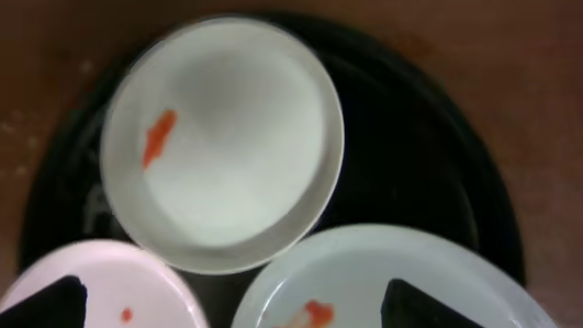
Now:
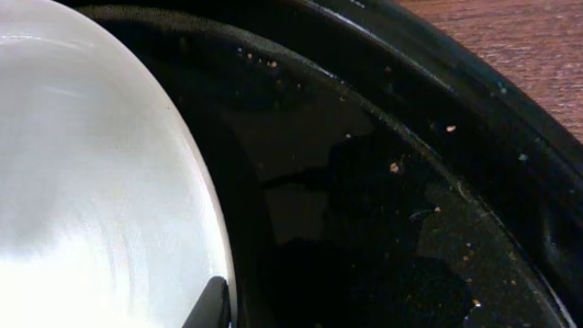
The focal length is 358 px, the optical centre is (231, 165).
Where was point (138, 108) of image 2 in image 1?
[287, 84]
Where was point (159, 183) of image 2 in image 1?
[294, 115]
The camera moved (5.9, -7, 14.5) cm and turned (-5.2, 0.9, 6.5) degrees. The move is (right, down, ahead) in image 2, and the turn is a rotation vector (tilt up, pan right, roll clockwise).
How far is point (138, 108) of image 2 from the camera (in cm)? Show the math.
Match in image 1: (287, 84)
Lens distortion: small
With the camera's turn undone = (287, 84) rotated by (5.2, -0.9, -6.5) degrees = (271, 44)
Parallax in x = 271 − 138 = 133 px
Pixels from centre = 271 − 231 = 40 px
Depth = (focal length × move right − pixels from centre × move ahead) ÷ parallax = (358 × 5.9 − 40 × 14.5) ÷ 133 = (2112.2 − 580) ÷ 133 = 1532.2 ÷ 133 = 11.5 cm
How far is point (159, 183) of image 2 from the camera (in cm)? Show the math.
Match in image 1: (294, 115)
Lens distortion: small
With the camera's turn undone = (294, 115) rotated by (5.2, -0.9, -6.5) degrees = (281, 75)
Parallax in x = 281 − 159 = 122 px
Pixels from centre = 281 − 231 = 50 px
Depth = (focal length × move right − pixels from centre × move ahead) ÷ parallax = (358 × 5.9 − 50 × 14.5) ÷ 122 = (2112.2 − 725) ÷ 122 = 1387.2 ÷ 122 = 11.4 cm
